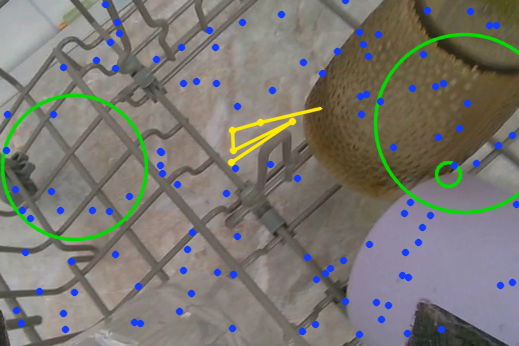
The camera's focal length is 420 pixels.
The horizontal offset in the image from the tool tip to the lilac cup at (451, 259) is 8 centimetres right.
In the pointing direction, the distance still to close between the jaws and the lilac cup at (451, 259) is 5 centimetres.
